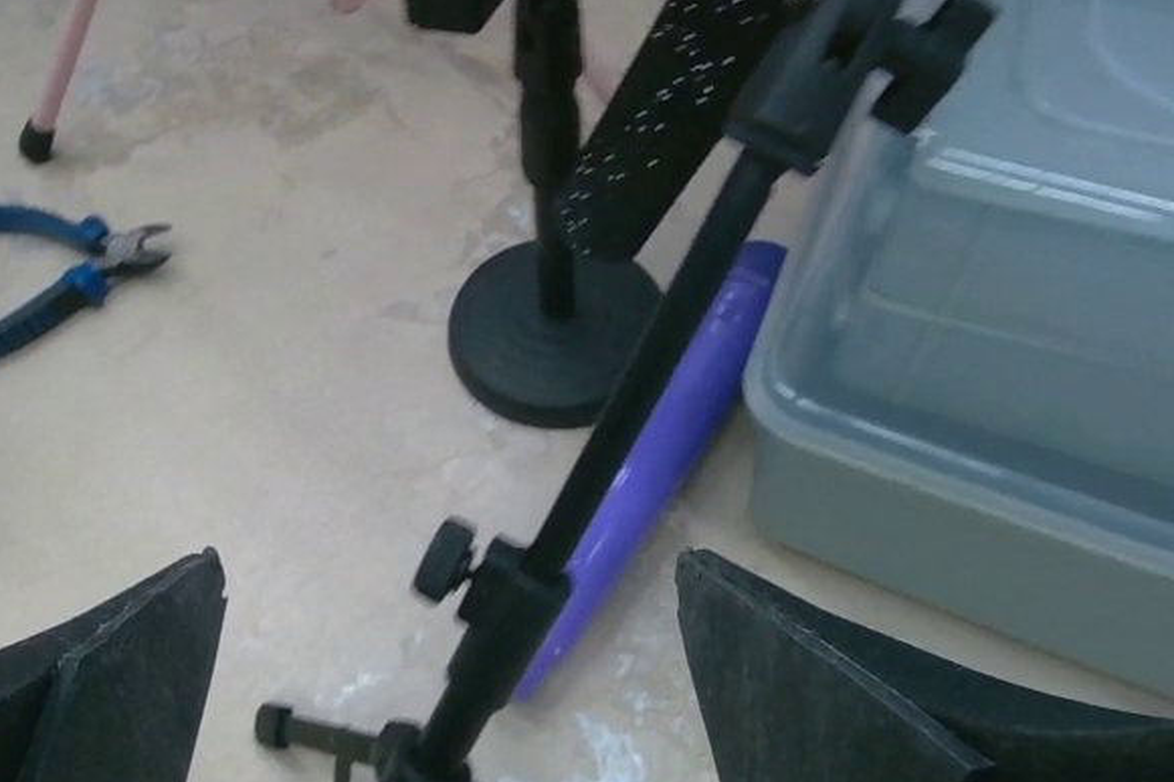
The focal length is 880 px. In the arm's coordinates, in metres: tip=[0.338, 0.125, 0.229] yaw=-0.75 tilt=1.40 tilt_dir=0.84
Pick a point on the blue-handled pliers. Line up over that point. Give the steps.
Blue-handled pliers: at (122, 257)
Going straight down, the gripper lands at: (492, 733)
Error right in the picture ~ -0.204 m
Error up in the picture ~ 0.282 m
Picture right, in the arm's axes = (cos(yaw), sin(yaw)) = (cos(-0.75), sin(-0.75)) = (0.732, -0.682)
Picture up, in the arm's axes = (-sin(yaw), cos(yaw)) = (0.682, 0.732)
Move = error right * picture right + error up * picture up = -0.204 * (0.732, -0.682) + 0.282 * (0.682, 0.732) = (0.043, 0.346) m
Target = tip + move = (0.338, 0.125) + (0.043, 0.346) = (0.381, 0.471) m
Distance to move = sqrt(0.043**2 + 0.346**2) = 0.349 m
Lined up to begin with (within 0.02 m)? 0.349 >= 0.02, so no
